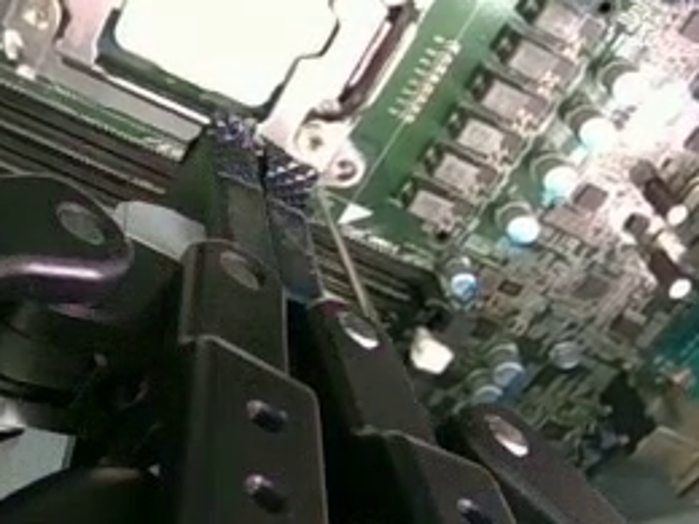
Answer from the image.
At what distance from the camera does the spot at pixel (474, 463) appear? ~11.5 centimetres
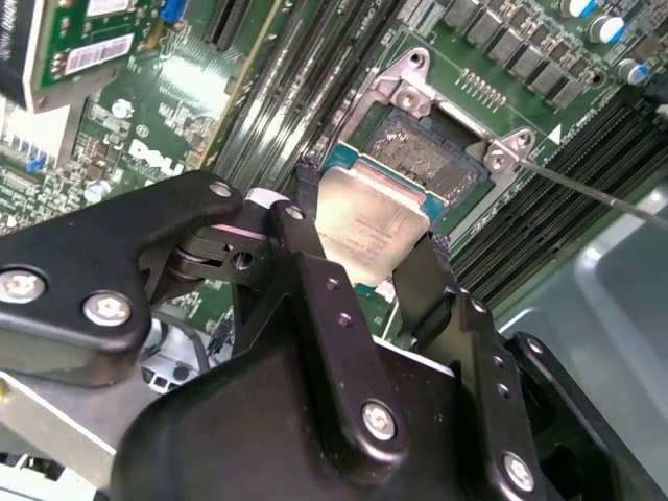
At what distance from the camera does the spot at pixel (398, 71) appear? ~15.9 centimetres
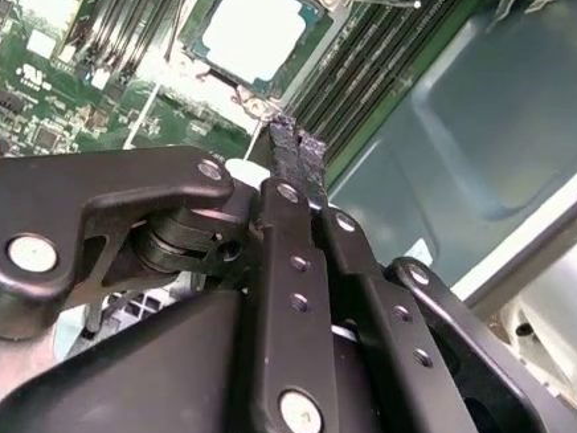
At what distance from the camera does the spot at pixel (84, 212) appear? ~8.0 centimetres
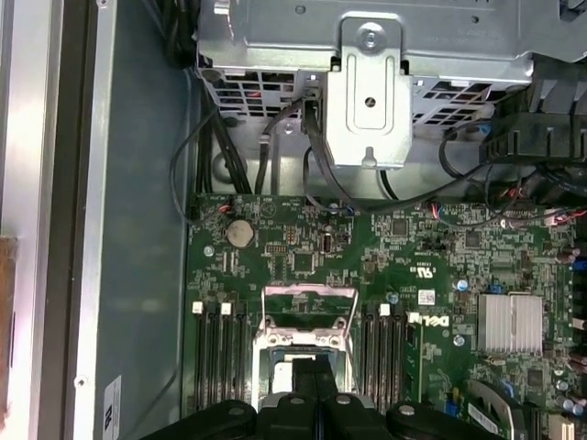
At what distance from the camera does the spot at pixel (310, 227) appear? ~28.1 centimetres
